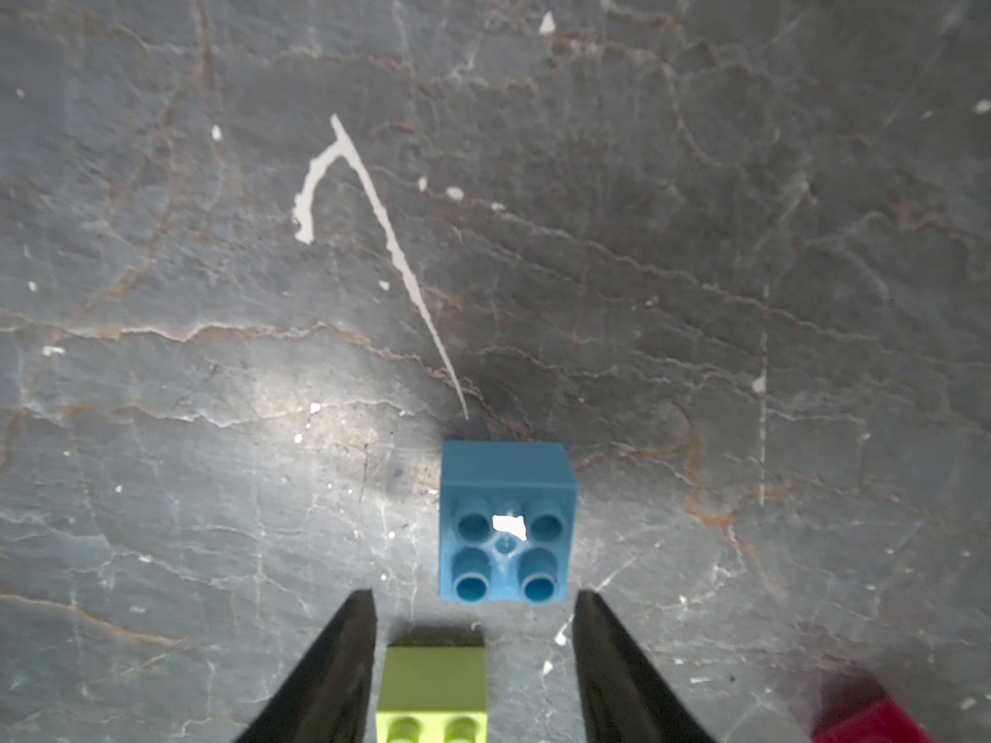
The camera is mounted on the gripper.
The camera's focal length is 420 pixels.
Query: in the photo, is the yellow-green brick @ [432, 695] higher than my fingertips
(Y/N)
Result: N
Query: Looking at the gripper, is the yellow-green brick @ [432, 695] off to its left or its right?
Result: left
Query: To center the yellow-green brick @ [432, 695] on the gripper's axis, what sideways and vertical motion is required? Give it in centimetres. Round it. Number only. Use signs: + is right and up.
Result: (-1, -5)
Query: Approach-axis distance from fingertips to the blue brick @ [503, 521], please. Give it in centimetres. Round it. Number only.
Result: 1
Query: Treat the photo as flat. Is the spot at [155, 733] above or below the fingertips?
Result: below
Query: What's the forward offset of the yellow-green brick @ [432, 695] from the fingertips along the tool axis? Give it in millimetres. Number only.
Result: 7
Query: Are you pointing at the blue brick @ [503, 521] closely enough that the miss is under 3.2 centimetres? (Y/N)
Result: Y
